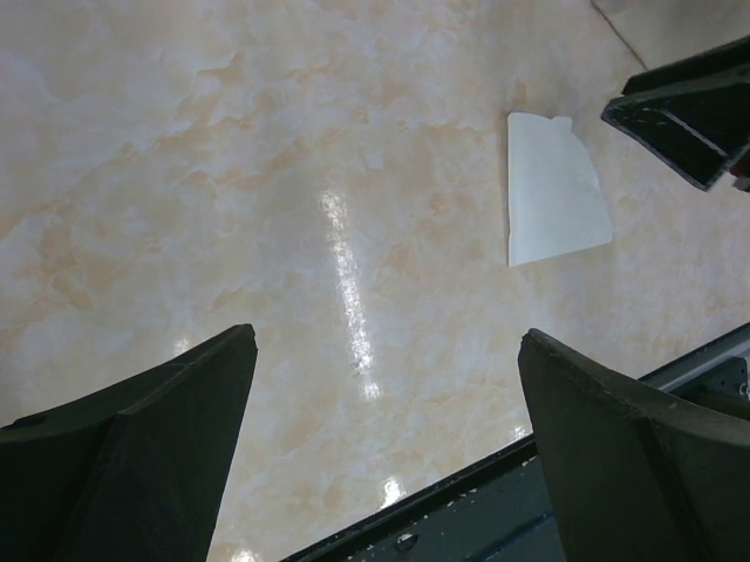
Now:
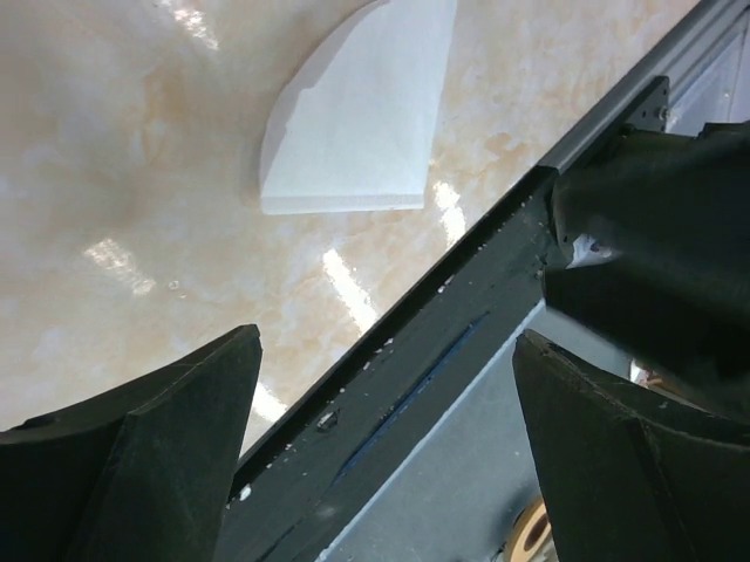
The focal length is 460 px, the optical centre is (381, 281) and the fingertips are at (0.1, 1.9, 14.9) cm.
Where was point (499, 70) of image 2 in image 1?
[595, 308]
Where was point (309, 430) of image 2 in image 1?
[390, 541]
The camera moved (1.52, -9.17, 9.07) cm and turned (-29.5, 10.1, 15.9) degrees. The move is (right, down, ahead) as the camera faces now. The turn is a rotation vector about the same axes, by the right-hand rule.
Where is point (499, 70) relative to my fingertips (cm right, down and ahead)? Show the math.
In image 1: (595, 308)
Lens distortion: small
With the camera's turn undone = (595, 308) rotated by (29.5, -10.1, -15.9) degrees = (489, 8)
Shift in y = 8 − 70 = -62 px
Pixels from centre = 8 − 281 = -273 px
Depth = (focal length × move down − pixels from centre × move ahead) ÷ shift = (460 × (-9.17) − (-273) × 9.07) ÷ (-62) = (-4218.2 − (-2476.11)) ÷ (-62) = -1742.09 ÷ (-62) = 28.1 cm
Right of the camera = (x − centre x) × depth ÷ focal length = (499 − 381) × 28.1 ÷ 460 = 7.2 cm
Down from the camera = (y − centre y) × depth ÷ focal length = (70 − 281) × 28.1 ÷ 460 = -12.9 cm
Offset = (right, down, depth) − fingertips = (7.2, -12.9, 28.1) − (0.1, 1.9, 14.9) = (7.1, -14.8, 13.2) cm
Is that point where the fingertips would close? no
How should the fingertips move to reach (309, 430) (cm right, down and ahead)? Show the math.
In image 1: (390, 541)
Lens distortion: small
With the camera's turn undone = (390, 541) rotated by (29.5, -10.1, -15.9) degrees = (343, 283)
Shift in y = 283 − 430 = -147 px
Pixels from centre = 283 − 281 = 2 px
Depth = (focal length × move down − pixels from centre × move ahead) ÷ shift = (460 × (-9.17) − 2 × 9.07) ÷ (-147) = (-4218.2 − 18.14) ÷ (-147) = -4236.34 ÷ (-147) = 28.8 cm
Right of the camera = (x − centre x) × depth ÷ focal length = (309 − 381) × 28.8 ÷ 460 = -4.5 cm
Down from the camera = (y − centre y) × depth ÷ focal length = (430 − 281) × 28.8 ÷ 460 = 9.3 cm
Offset = (right, down, depth) − fingertips = (-4.5, 9.3, 28.8) − (0.1, 1.9, 14.9) = (-4.6, 7.4, 13.9) cm
Is that point where the fingertips would close? no
